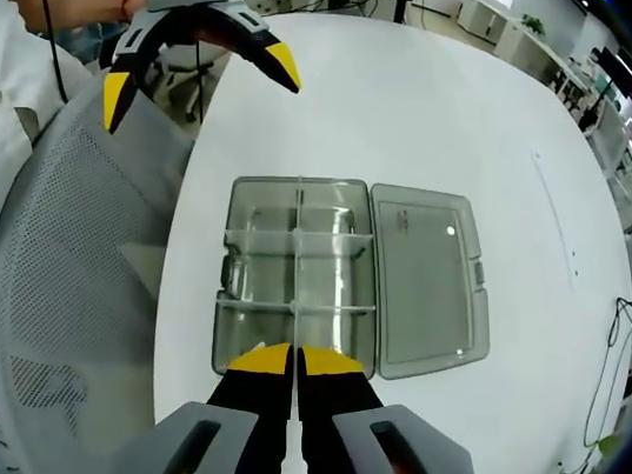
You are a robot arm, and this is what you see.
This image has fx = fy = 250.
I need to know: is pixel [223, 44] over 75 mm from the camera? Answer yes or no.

Yes.

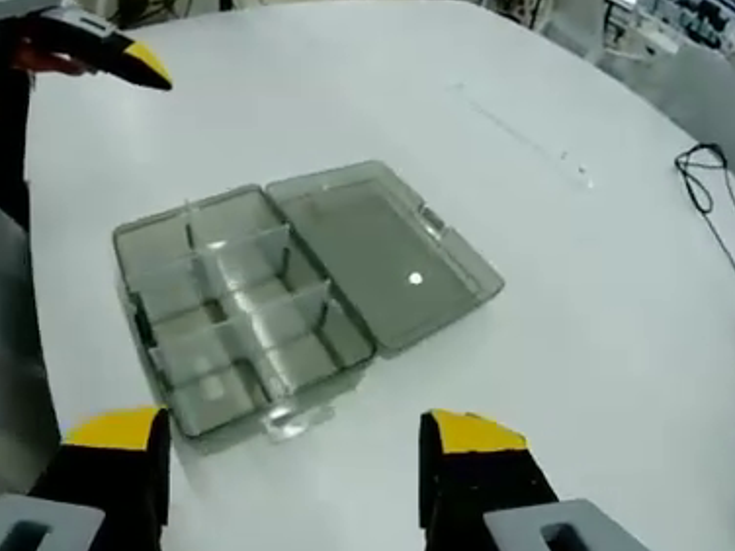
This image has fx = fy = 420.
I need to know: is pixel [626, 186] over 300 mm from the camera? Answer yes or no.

Yes.

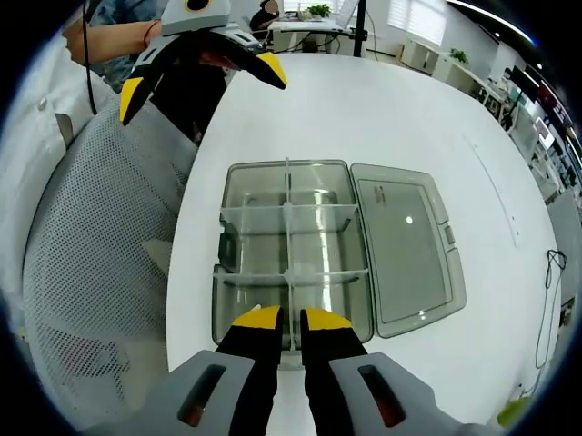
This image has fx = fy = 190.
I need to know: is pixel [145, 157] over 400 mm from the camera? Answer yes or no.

No.

